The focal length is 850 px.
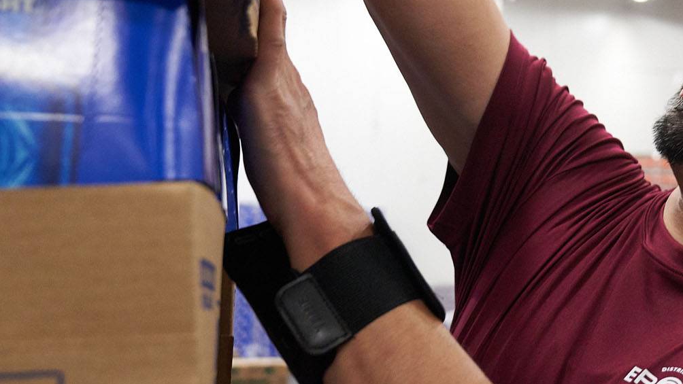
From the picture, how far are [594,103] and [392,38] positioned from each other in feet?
29.7

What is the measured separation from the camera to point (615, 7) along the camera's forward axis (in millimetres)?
10371

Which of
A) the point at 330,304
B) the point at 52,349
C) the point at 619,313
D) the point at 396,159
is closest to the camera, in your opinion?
the point at 52,349

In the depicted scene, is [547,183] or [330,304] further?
[547,183]

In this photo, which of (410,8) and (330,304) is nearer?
(330,304)

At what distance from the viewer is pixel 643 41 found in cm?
1034

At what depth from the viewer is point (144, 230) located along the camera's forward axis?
0.61 meters

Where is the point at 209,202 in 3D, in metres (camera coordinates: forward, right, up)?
(0.65, -0.10, -0.01)

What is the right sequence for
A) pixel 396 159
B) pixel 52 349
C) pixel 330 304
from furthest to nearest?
pixel 396 159, pixel 330 304, pixel 52 349

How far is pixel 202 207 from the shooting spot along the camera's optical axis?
635 mm

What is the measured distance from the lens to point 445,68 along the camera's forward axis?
132 cm

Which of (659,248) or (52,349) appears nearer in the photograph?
(52,349)

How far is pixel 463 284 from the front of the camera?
1502 millimetres

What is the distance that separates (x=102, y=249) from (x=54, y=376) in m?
0.09

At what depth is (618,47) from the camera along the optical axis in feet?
33.7

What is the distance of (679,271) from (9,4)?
1.00 metres

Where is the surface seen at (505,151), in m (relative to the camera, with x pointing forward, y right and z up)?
(1.37, 0.27, 0.07)

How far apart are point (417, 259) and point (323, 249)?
815cm

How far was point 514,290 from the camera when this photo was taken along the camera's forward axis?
1330 millimetres

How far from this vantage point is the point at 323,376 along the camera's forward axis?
89 centimetres

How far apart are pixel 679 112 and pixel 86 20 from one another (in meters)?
1.09

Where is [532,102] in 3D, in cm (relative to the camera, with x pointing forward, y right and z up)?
(137, 31, 15)

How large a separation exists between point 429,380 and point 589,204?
664 millimetres
